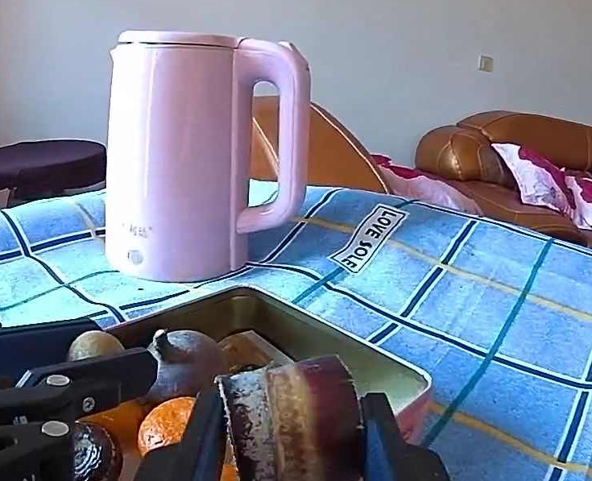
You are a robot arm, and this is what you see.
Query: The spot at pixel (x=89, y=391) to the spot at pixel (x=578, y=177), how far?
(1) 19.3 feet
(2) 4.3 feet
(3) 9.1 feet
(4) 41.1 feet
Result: 3
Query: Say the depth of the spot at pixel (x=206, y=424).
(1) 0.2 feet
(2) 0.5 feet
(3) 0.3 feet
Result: 3
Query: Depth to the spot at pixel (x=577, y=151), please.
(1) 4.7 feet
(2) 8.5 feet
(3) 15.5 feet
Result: 2
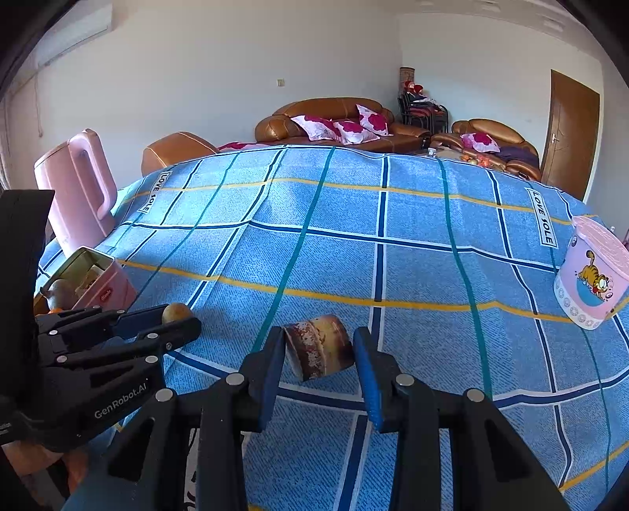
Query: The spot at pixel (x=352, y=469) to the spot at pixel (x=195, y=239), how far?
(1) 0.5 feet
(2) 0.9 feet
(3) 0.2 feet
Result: 2
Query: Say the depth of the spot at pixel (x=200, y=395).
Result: 0.2 feet.
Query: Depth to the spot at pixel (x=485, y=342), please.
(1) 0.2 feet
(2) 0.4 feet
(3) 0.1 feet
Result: 2
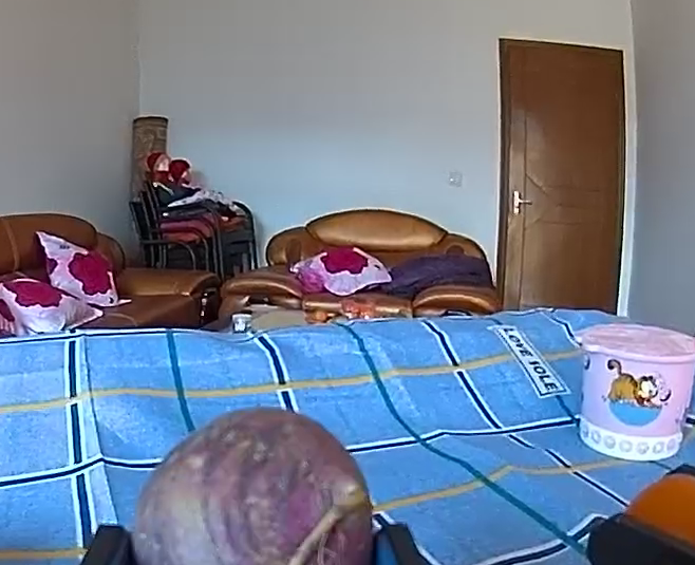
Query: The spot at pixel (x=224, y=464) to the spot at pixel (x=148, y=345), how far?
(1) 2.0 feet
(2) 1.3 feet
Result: 2
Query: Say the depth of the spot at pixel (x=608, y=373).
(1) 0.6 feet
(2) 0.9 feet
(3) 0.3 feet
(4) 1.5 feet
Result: 4
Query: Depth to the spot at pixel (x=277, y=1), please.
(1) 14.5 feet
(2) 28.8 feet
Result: 1
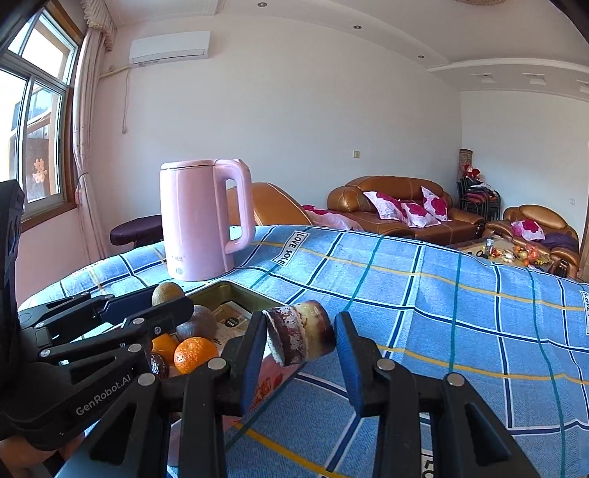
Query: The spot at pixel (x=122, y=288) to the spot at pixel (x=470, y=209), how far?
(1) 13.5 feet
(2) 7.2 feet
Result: 1
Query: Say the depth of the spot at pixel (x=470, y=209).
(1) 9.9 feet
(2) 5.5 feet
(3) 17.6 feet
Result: 1
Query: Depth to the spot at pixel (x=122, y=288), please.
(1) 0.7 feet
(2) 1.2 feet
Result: 2
